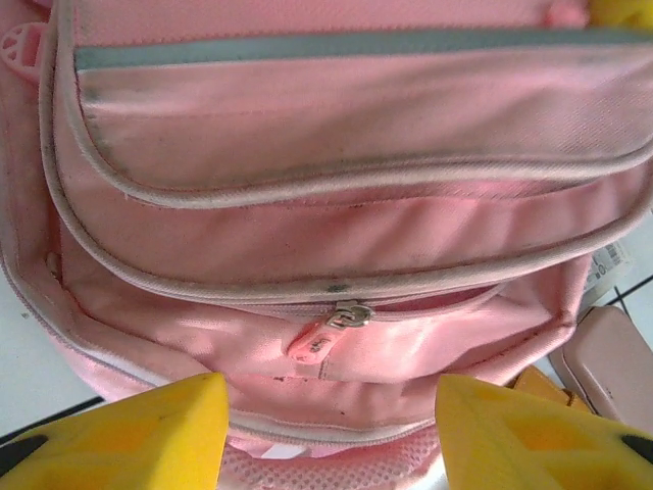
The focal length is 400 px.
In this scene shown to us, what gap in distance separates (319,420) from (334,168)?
104 millimetres

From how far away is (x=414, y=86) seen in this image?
4.80 inches

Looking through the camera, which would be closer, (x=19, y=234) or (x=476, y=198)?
(x=476, y=198)

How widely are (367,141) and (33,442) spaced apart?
0.346 feet

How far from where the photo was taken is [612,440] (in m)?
0.06

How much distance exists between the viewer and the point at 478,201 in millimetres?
132

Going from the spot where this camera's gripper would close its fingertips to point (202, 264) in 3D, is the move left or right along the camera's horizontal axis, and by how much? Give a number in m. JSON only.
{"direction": "left", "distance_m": 0.041}

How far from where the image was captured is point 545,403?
75 millimetres

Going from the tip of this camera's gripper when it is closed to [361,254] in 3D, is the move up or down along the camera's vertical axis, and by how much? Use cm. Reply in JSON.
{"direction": "up", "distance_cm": 3.2}

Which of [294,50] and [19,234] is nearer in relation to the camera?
[294,50]

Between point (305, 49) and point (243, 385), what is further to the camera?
point (243, 385)

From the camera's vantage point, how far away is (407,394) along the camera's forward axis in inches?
6.80

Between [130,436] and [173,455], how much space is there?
0.58 inches

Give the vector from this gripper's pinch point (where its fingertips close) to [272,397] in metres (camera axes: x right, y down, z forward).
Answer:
(-0.022, 0.026, 0.068)

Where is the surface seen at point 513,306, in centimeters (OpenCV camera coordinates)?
(8.4, 2.6, 17.8)

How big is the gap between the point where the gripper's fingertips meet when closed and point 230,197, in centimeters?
6.5

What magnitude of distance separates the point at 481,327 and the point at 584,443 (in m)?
0.11

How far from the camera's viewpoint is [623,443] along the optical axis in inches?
2.46

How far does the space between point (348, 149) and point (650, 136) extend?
98 millimetres

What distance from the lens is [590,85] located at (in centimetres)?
12.7

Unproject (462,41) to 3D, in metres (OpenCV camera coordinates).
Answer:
(0.042, -0.063, 0.122)

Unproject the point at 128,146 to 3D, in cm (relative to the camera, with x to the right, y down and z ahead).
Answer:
(-6.1, -3.1, 12.4)

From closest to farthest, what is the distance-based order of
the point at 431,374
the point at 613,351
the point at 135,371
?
1. the point at 135,371
2. the point at 431,374
3. the point at 613,351

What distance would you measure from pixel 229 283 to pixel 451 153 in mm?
81

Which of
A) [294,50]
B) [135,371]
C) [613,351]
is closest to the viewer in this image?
[294,50]

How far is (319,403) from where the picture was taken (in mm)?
166

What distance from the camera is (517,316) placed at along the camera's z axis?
0.589 feet
